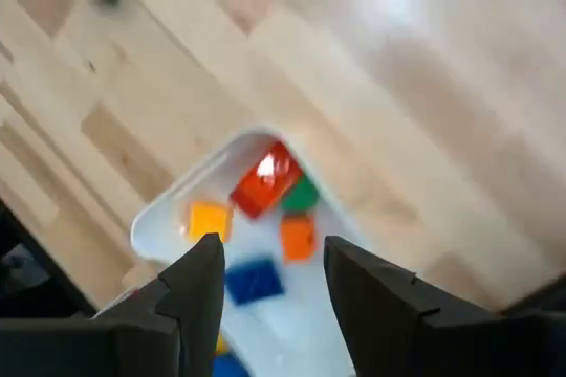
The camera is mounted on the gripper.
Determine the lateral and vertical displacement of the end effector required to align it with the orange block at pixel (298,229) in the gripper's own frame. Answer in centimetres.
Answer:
2.9 centimetres to the right and 6.4 centimetres down.
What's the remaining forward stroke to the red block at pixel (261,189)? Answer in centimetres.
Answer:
Around 15.7 centimetres.
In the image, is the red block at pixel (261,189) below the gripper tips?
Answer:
Nope.
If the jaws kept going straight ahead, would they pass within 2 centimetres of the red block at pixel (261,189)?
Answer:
Nope.
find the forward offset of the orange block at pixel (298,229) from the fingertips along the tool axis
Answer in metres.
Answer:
Around 0.138 metres.
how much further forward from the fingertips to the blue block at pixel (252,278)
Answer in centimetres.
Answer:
Around 14.9 centimetres.
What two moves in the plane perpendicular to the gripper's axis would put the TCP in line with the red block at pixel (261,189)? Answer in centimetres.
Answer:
0.1 centimetres to the right and 3.7 centimetres down.
